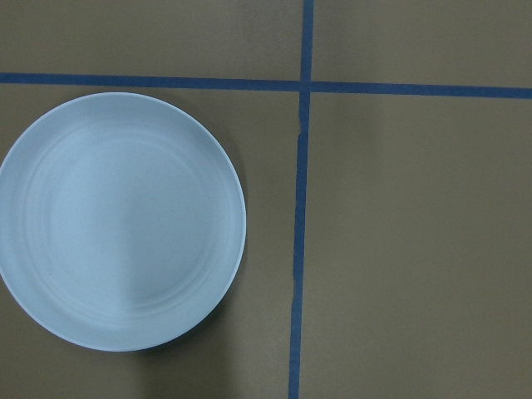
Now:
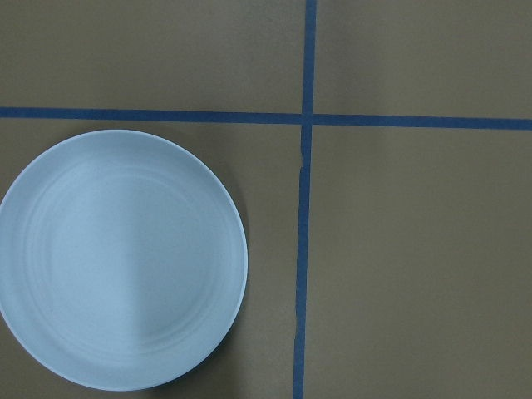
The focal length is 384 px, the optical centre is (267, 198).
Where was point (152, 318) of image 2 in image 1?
[151, 283]
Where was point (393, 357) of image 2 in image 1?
[389, 322]
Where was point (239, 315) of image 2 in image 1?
[238, 280]
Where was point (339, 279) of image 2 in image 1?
[336, 245]
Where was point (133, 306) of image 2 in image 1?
[132, 270]
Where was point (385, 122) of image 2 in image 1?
[382, 90]
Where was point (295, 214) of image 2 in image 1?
[293, 180]
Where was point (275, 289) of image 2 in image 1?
[273, 255]
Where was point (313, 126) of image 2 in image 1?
[311, 94]
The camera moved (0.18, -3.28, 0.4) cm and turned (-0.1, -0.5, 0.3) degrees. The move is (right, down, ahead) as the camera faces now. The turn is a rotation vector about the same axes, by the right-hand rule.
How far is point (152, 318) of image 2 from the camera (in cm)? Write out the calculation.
In image 1: (151, 283)
Lens distortion: small
Without the rotation = (151, 283) rotated by (0.1, 0.5, -0.3) degrees = (155, 283)
Disparity in y = 283 - 318 = -35 px
Pixels from centre = 283 - 198 = 85 px
Depth = (focal length · move down - pixels from centre · move ahead) / disparity = (384 · (-3.28) - 85 · 0.4) / (-35) = (-1259.52 - 34) / (-35) = -1293.52 / (-35) = 37.0 cm
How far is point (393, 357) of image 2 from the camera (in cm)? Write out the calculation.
In image 1: (389, 322)
Lens distortion: small
Without the rotation = (389, 322) rotated by (0.1, 0.5, -0.3) degrees = (393, 321)
Disparity in y = 321 - 357 = -36 px
Pixels from centre = 321 - 198 = 123 px
Depth = (focal length · move down - pixels from centre · move ahead) / disparity = (384 · (-3.28) - 123 · 0.4) / (-36) = (-1259.52 - 49.2) / (-36) = -1308.72 / (-36) = 36.4 cm
